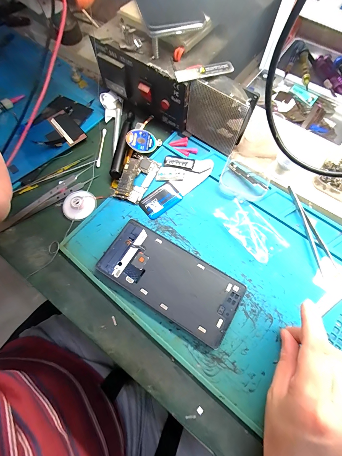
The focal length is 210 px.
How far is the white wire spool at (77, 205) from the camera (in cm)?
28.9
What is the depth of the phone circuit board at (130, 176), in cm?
30.3
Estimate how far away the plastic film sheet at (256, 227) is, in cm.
26.8
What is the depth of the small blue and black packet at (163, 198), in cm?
29.0
